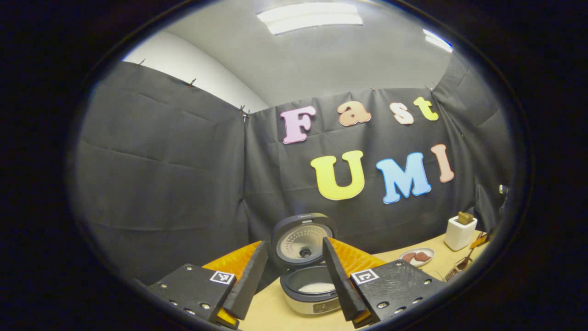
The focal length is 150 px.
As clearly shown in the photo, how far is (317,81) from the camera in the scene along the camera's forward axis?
228.3 centimetres

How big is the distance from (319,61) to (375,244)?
271.3 cm

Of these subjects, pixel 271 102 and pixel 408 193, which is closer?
pixel 408 193

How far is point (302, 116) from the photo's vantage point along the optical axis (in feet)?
3.790

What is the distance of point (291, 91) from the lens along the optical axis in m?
2.605

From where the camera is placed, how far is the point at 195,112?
0.816 m

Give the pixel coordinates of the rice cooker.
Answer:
[310, 276]

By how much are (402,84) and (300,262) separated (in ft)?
11.110

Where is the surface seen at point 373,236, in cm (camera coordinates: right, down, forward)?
(50.7, 49.9, 73.1)

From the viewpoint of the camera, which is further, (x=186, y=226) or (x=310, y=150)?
(x=310, y=150)

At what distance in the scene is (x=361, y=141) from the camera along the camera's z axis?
928 mm

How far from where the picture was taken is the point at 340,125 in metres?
1.021

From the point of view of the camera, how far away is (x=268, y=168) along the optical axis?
1084 millimetres

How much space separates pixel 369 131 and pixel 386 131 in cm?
13.2

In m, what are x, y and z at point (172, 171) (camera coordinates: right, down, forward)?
(-0.659, 0.026, 0.598)

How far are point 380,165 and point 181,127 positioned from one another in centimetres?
131.9

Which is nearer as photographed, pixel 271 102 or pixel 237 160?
pixel 237 160

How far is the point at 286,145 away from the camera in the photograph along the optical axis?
3.596 ft
